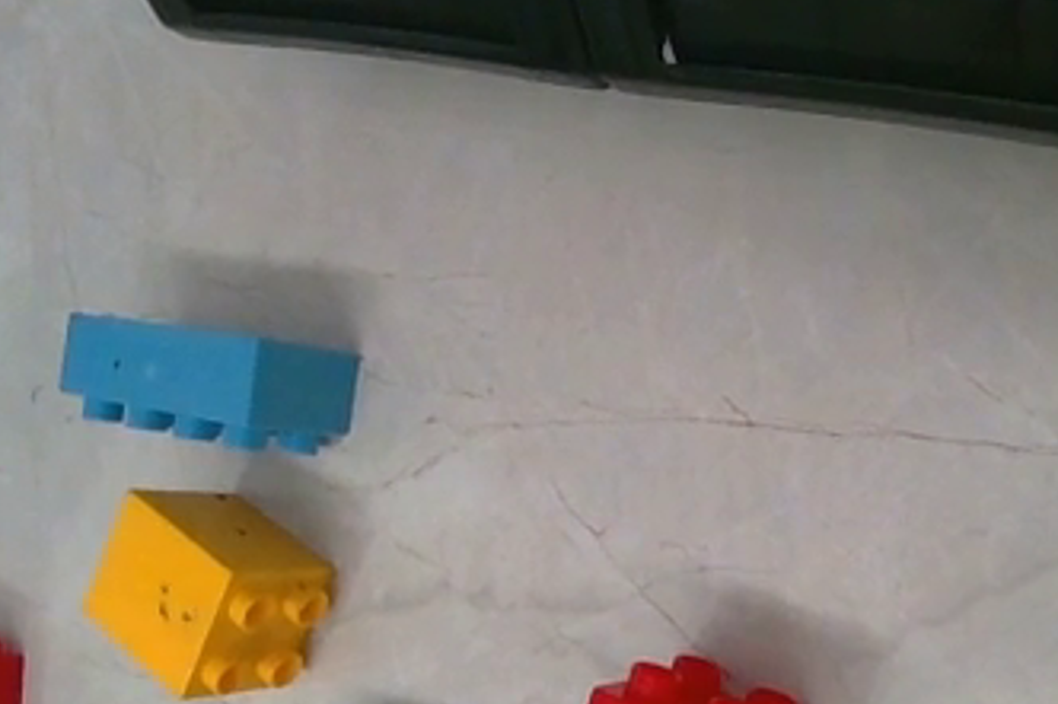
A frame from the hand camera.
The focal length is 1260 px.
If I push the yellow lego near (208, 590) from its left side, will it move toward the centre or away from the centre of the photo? toward the centre
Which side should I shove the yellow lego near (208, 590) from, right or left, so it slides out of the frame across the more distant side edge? left
